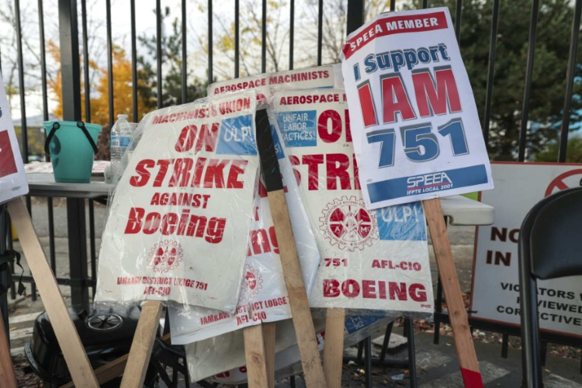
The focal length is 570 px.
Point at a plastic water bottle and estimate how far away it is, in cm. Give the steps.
Position in the image: (119, 141)
Endpoints: (113, 175), (124, 115)
Apparent size = sqrt((124 - 113)**2 + (175 - 115)**2) = 61 px
Physical size ~ 20.2 cm
Distance = focal length * physical size / apparent size = 570 * 20.2 / 61 = 188.8 cm
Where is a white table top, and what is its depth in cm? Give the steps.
Position in the image: (96, 186)
Endpoints: (30, 183), (491, 211)
Apparent size = sqrt((491 - 30)**2 + (211 - 183)**2) = 462 px
Physical size ~ 141.6 cm
Distance = focal length * physical size / apparent size = 570 * 141.6 / 462 = 174.7 cm
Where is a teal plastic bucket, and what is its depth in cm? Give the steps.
Position in the image: (71, 149)
Endpoints: (67, 121), (77, 182)
Apparent size = sqrt((77 - 67)**2 + (182 - 121)**2) = 62 px
Physical size ~ 20.4 cm
Distance = focal length * physical size / apparent size = 570 * 20.4 / 62 = 187.5 cm
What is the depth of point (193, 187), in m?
1.60
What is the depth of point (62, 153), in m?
1.86
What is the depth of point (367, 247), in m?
1.52
